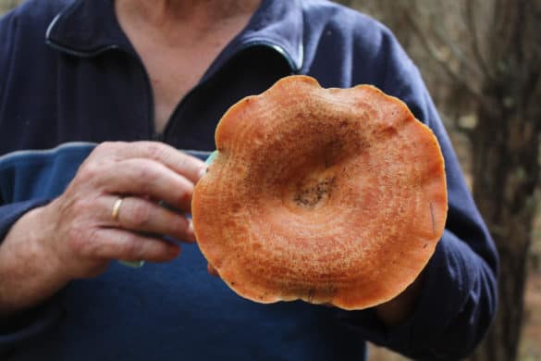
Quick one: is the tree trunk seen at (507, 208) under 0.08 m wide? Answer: No.
